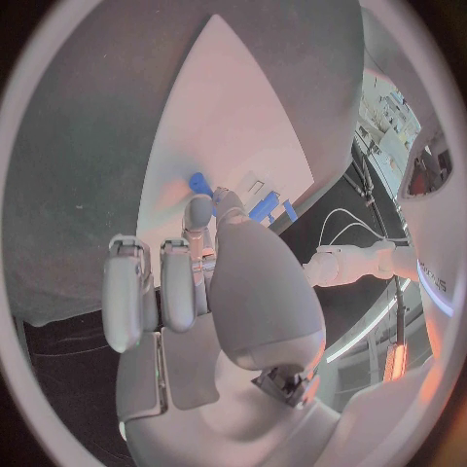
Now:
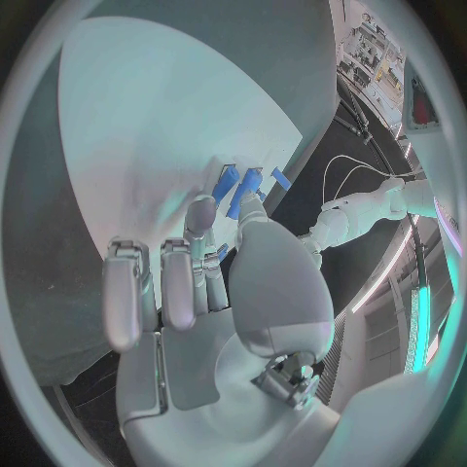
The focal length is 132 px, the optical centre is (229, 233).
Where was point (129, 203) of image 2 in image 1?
[187, 170]
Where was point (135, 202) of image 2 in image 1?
[191, 172]
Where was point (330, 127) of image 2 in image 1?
[338, 182]
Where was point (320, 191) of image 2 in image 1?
[318, 235]
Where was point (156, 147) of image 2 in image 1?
[224, 140]
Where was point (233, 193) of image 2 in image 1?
[252, 206]
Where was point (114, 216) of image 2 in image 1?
[171, 173]
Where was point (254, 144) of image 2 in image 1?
[279, 172]
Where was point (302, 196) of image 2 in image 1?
[300, 235]
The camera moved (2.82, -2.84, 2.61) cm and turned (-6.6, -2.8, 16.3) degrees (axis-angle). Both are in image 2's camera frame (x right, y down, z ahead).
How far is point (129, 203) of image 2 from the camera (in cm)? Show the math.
Match in image 1: (187, 170)
Lens distortion: too large to triangulate
Depth ≈ 8.0 cm
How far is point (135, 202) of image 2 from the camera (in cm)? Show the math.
Match in image 1: (191, 172)
Lens distortion: too large to triangulate
Depth ≈ 8.4 cm
